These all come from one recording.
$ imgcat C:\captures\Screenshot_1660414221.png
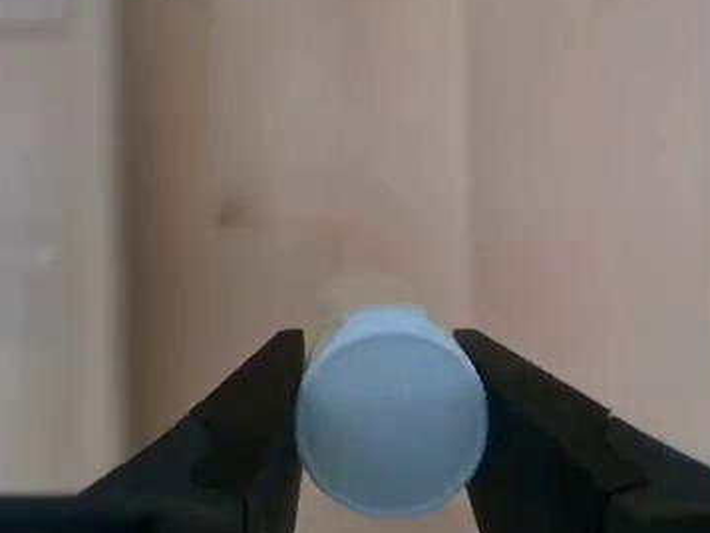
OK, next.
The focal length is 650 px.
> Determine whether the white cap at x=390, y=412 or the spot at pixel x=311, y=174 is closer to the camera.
Pretty sure it's the white cap at x=390, y=412.
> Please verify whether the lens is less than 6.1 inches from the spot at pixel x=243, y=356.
Nope.
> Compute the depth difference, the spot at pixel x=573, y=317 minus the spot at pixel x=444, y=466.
It's 6.3 inches farther away.
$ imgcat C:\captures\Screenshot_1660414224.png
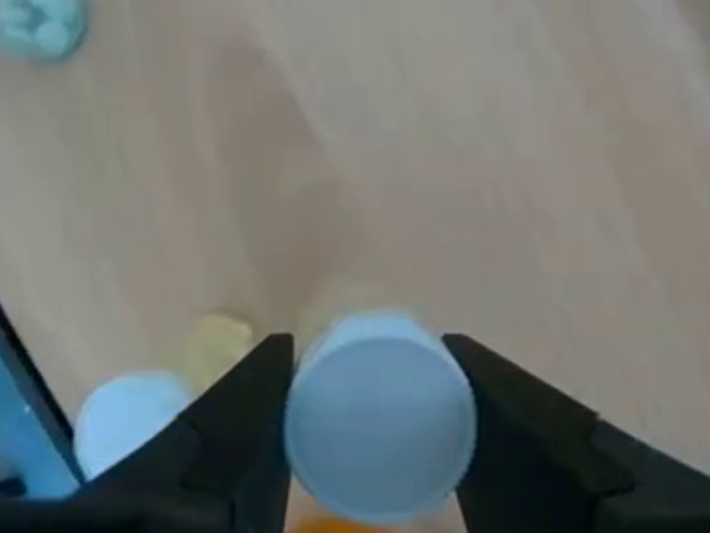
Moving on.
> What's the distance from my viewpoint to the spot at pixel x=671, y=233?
Looks like 6.6 inches.
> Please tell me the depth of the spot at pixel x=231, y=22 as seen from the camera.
6.5 inches from the camera.
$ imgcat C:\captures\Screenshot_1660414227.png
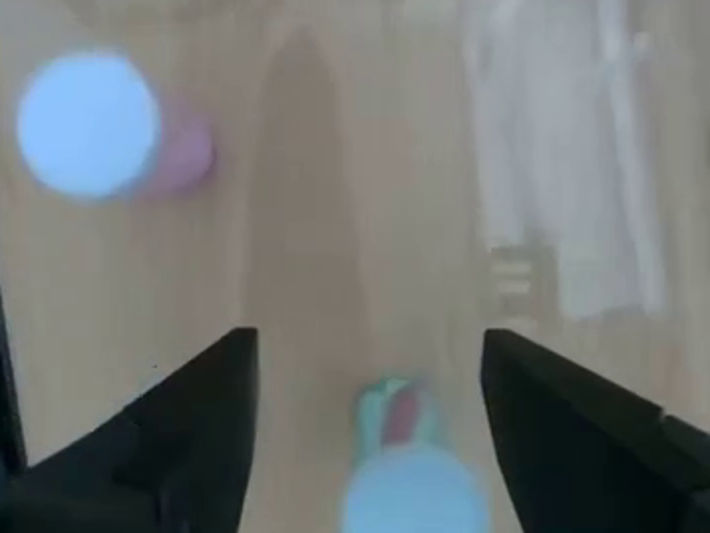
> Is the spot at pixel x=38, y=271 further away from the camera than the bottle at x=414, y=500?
Yep.
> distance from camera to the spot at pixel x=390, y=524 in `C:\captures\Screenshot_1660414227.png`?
4.7 inches from the camera.
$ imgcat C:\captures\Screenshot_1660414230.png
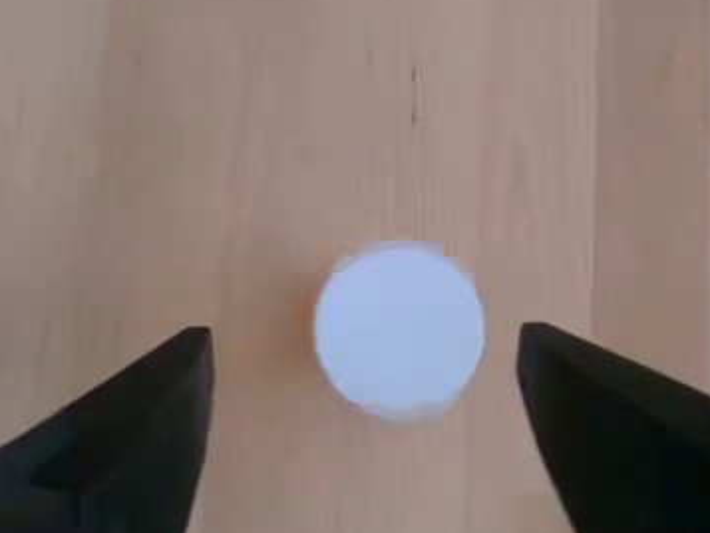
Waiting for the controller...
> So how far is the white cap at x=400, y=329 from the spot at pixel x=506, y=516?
4.3 inches or so.
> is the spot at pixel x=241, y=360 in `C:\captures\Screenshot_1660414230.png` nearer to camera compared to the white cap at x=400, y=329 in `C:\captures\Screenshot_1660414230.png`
Nope.
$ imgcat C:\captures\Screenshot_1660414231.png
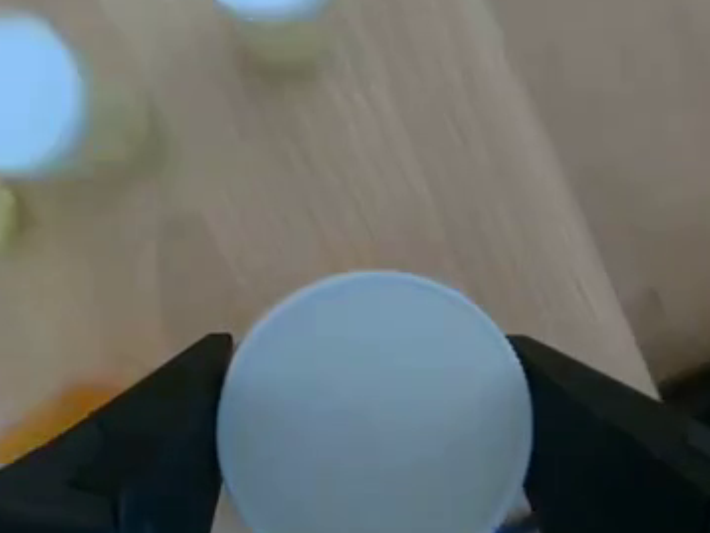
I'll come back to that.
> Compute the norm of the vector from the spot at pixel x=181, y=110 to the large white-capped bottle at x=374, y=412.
Close to 4.3 inches.
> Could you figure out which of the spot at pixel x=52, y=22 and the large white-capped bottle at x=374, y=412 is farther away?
The spot at pixel x=52, y=22 is deeper.
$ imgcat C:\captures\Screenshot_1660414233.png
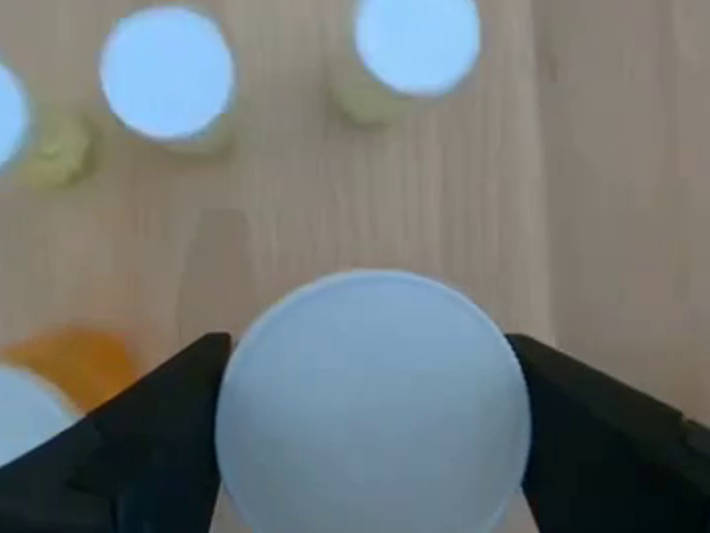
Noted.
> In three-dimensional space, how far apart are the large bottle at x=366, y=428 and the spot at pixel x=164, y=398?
1.1 inches or so.
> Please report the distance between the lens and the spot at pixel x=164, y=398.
About 3.0 inches from the camera.
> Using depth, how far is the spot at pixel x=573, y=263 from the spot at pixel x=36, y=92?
I get 7.8 inches.
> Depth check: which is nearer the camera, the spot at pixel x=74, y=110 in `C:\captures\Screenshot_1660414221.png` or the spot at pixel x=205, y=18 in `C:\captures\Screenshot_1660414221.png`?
The spot at pixel x=74, y=110 in `C:\captures\Screenshot_1660414221.png` is nearer.
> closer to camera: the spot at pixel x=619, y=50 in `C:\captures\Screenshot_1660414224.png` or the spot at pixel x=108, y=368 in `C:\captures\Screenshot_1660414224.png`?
The spot at pixel x=619, y=50 in `C:\captures\Screenshot_1660414224.png` sits closer.
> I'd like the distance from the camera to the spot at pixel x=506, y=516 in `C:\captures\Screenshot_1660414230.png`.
I'd say 9.5 inches.
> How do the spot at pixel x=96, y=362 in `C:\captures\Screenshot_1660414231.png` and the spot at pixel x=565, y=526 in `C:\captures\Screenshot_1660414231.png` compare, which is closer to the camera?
Should be the spot at pixel x=565, y=526 in `C:\captures\Screenshot_1660414231.png`.
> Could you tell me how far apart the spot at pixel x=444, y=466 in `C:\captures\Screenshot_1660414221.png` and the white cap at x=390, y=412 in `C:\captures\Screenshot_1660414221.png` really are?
The distance is about 0.4 inches.
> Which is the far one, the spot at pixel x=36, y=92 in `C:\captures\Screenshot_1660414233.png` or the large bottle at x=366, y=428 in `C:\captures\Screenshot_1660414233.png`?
The spot at pixel x=36, y=92 in `C:\captures\Screenshot_1660414233.png` is more distant.
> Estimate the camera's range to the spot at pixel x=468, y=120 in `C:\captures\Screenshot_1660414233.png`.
That's 7.8 inches.
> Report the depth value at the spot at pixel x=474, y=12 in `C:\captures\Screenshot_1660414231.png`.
I'd say 6.6 inches.
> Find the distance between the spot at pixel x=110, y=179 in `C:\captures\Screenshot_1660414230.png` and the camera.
That's 8.8 inches.
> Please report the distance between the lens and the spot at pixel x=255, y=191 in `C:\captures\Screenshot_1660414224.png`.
It's roughly 6.8 inches from the lens.
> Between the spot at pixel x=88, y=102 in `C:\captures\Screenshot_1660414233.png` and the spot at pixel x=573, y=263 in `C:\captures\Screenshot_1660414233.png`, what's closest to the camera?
The spot at pixel x=88, y=102 in `C:\captures\Screenshot_1660414233.png` is closest.
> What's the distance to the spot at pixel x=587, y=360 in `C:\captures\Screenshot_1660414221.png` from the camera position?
Depth: 9.8 inches.
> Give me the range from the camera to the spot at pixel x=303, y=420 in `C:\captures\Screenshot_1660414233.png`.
Approximately 3.5 inches.
